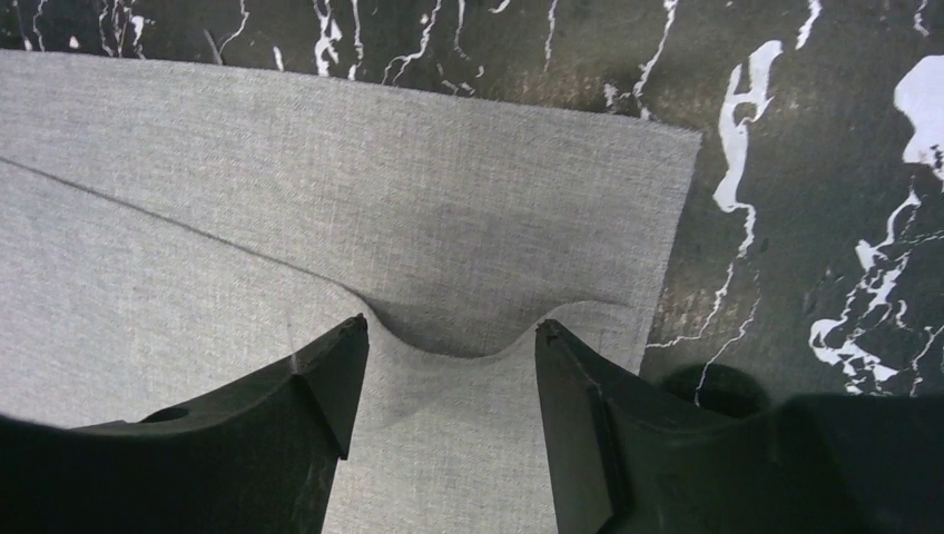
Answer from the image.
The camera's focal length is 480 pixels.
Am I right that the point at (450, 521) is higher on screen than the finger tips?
no

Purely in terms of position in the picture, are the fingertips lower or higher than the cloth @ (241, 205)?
lower

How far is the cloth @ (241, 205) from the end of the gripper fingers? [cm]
12.1 cm

